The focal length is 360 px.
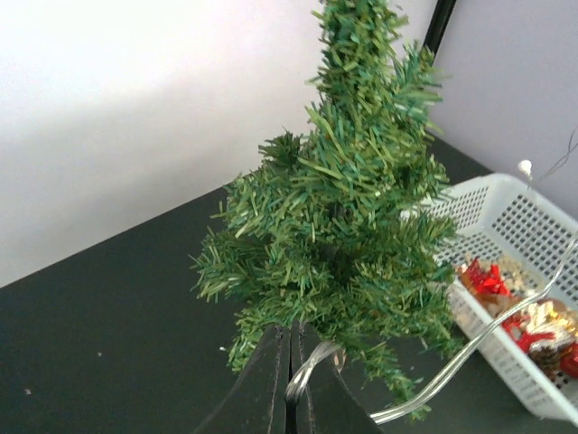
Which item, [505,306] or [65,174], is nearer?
[65,174]

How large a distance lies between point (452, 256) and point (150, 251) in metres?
0.519

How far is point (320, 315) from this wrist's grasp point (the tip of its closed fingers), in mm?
224

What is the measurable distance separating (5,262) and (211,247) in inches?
16.06

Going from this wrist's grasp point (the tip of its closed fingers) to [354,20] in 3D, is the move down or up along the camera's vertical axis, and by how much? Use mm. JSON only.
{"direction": "up", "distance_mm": 123}

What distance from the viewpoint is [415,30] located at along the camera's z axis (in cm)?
78.3

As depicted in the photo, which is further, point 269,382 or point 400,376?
point 400,376

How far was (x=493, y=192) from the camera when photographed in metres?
0.625

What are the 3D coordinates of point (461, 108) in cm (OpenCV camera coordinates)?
(42.0, -27.2, 86.2)

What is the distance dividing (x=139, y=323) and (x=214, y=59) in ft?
1.308

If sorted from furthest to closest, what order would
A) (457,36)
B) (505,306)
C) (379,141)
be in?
(457,36), (505,306), (379,141)

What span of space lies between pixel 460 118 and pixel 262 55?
562 mm

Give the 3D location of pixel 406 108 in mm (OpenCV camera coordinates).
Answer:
(68, -65, 206)

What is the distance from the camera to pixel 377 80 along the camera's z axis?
178 mm

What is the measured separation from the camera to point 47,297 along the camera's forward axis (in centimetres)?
52.2

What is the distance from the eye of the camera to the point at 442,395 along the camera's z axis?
0.469m

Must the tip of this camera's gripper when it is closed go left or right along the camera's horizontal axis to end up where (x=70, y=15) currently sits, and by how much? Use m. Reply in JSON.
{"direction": "left", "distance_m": 0.237}

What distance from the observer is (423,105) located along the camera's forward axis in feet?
0.710

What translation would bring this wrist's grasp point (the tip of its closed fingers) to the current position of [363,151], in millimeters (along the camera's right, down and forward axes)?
(41, -72, 108)

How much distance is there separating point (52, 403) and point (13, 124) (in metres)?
0.340

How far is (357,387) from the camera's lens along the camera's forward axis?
18.49 inches

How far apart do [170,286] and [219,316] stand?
9.6 cm

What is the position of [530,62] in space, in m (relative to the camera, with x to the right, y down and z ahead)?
(0.485, -0.315, 0.707)

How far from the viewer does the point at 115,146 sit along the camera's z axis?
0.504 meters

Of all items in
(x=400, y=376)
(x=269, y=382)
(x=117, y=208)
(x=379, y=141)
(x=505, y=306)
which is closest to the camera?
(x=269, y=382)

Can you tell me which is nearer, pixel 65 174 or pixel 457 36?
pixel 65 174

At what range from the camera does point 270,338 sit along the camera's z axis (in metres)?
0.081
